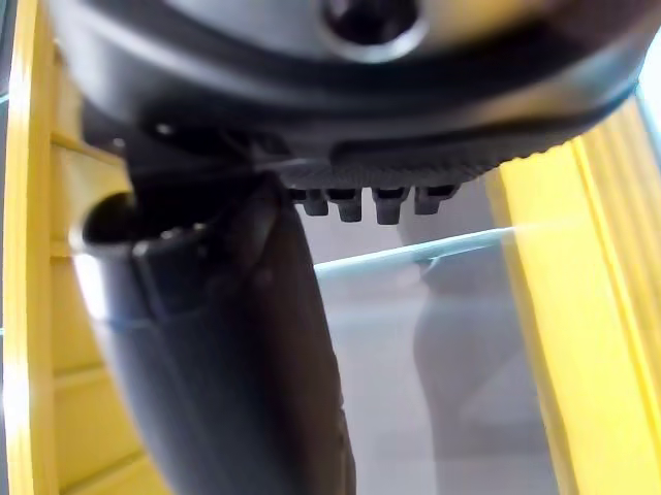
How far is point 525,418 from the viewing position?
0.490ft

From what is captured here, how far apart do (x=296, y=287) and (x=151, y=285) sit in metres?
0.03

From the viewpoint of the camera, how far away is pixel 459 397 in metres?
0.18

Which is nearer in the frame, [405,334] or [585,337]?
[585,337]

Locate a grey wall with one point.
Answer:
(434, 340)

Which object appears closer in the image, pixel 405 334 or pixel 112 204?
pixel 112 204

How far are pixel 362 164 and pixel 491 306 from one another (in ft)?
0.42

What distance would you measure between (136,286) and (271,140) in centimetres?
3.3

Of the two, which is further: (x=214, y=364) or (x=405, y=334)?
(x=405, y=334)

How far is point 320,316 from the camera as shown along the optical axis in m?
0.08

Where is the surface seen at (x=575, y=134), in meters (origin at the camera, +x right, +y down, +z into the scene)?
(0.047, -0.023, 0.061)

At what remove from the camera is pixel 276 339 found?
60 millimetres

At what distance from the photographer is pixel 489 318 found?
158mm

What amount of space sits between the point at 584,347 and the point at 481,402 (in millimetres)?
73

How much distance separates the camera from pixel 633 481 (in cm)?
12.2

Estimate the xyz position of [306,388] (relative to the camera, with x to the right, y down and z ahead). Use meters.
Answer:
(-0.007, 0.029, 0.067)

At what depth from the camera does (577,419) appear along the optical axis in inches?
4.89

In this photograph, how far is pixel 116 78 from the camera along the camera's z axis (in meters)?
0.05
